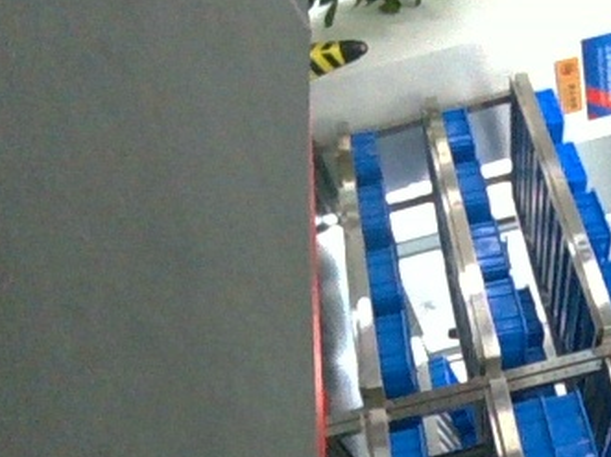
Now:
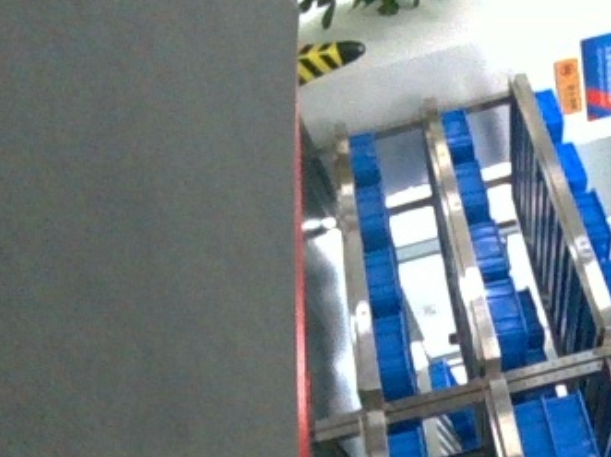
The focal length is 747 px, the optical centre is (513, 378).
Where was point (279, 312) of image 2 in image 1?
[299, 333]
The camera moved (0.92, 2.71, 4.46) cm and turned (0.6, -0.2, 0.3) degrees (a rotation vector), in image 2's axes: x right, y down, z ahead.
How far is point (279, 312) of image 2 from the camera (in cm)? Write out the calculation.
Same point in image 1: (299, 333)
Lens distortion: small
Corrected for the turn = (299, 333) rotated by (-0.6, 0.2, -0.3) degrees = (302, 342)
Parallax in y = 342 − 312 = 30 px
Pixels from centre = 342 − 378 = -36 px
Depth = (focal length × move down − pixels from centre × move ahead) / parallax = (747 × 2.71 − (-36) × 4.46) / 30 = (2024.37 − (-160.56)) / 30 = 2184.93 / 30 = 72.8 cm
